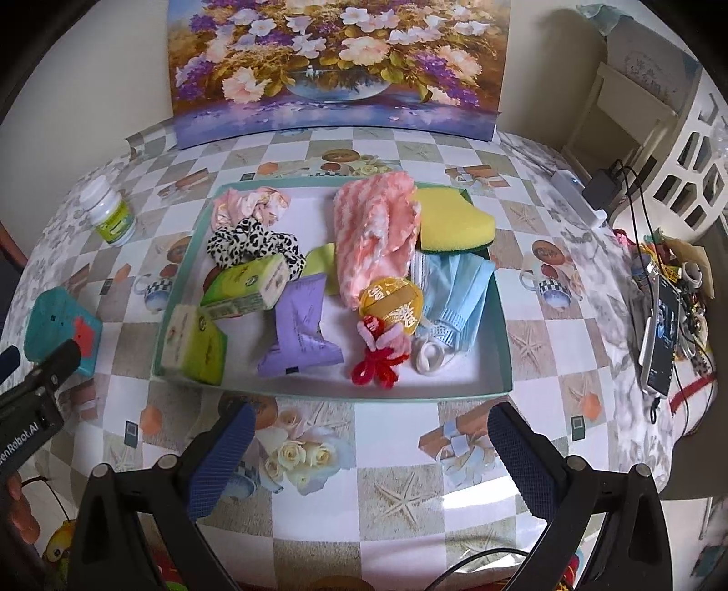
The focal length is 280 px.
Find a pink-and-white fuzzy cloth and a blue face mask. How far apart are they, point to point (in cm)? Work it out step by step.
Pink-and-white fuzzy cloth: pixel (375, 210), depth ≈ 21.2 cm
Blue face mask: pixel (453, 282), depth ≈ 22.6 cm
Offset across the image ≈ 8.7 cm
Depth offset = 22.6 − 21.2 = 1.4 cm
Distance = √(offset across the image² + depth offset²) = √(8.7² + 1.4²) = 8.8 cm
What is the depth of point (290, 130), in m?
0.383
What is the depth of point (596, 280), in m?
0.284
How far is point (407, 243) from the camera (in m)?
0.232
